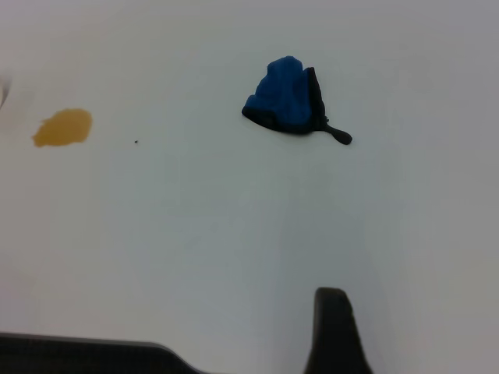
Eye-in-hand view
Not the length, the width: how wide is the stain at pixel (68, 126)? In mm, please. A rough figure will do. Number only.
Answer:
65
